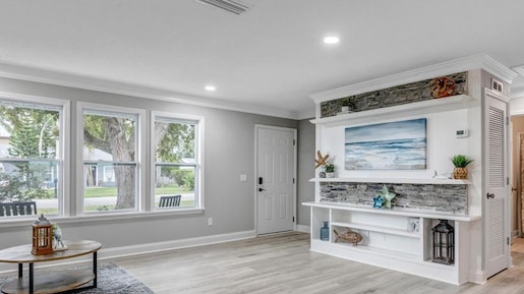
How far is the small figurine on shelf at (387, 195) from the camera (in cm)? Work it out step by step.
Opposite edges: (390, 189), (382, 207)
Physical size ~ 26.4 cm
Size in pixels = sqrt((390 - 382)**2 + (207 - 189)**2) = 20 px
Focal length ~ 350 px
Distance from the camera = focal length * physical size / size in pixels = 350 * 26.4 / 20 = 462.0 cm
